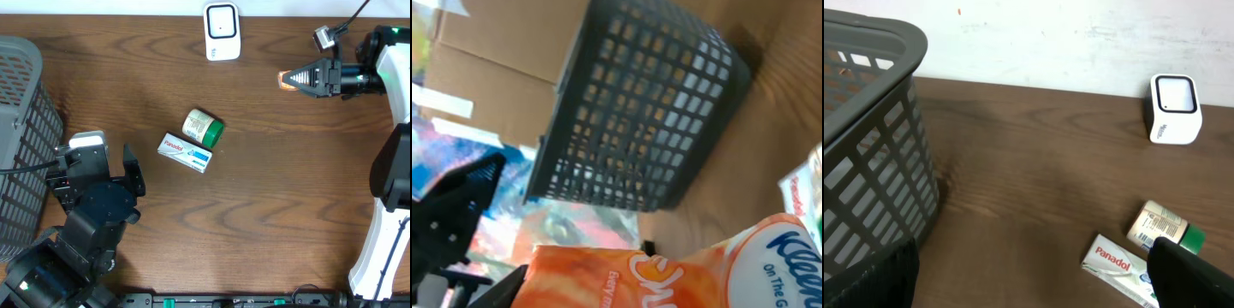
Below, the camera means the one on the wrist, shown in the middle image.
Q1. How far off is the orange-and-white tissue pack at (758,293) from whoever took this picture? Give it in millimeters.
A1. 71 millimeters

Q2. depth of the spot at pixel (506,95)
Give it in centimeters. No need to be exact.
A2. 104 centimeters

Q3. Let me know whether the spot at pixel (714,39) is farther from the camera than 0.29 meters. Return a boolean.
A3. True

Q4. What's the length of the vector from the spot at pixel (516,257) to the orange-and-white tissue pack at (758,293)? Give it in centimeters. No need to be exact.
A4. 132 centimeters

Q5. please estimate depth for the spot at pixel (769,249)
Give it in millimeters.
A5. 78 millimeters

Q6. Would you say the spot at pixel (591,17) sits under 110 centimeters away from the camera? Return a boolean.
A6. True

